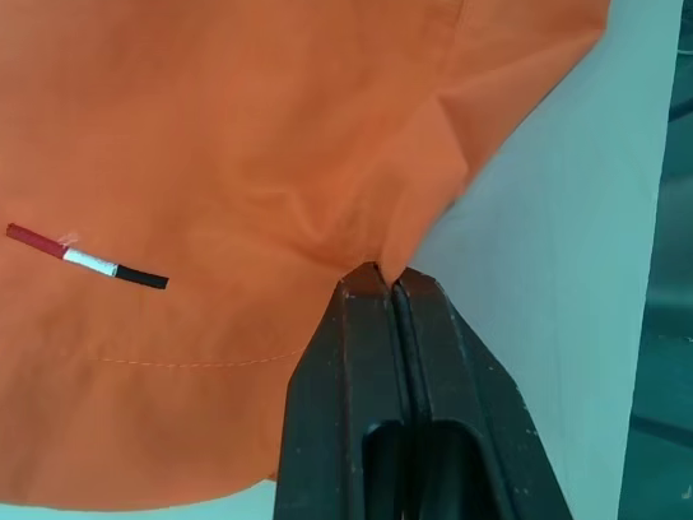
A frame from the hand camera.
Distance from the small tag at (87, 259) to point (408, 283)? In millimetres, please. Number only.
68

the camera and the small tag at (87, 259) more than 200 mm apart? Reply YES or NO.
NO

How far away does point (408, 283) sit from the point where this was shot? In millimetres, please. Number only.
82

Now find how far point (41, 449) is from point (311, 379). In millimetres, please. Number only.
69

